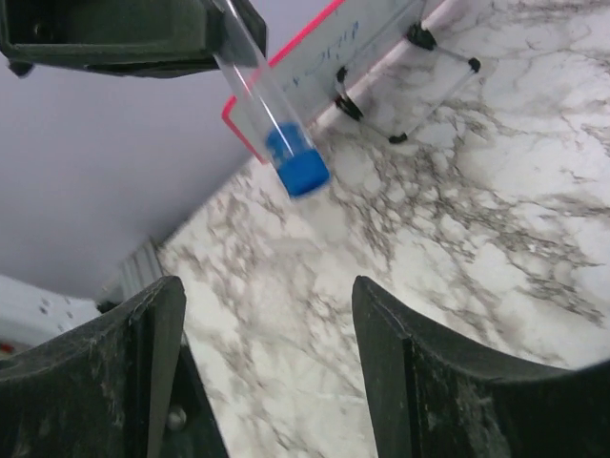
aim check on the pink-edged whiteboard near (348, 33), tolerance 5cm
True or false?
False
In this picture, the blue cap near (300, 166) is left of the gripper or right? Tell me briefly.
Looks like right.
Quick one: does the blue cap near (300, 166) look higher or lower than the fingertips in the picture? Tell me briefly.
In the picture, the blue cap near (300, 166) appears higher than the fingertips.
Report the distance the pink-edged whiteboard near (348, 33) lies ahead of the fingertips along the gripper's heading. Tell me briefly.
36.8cm ahead.
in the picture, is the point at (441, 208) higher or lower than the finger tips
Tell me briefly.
In the picture, the point at (441, 208) appears higher than the finger tips.
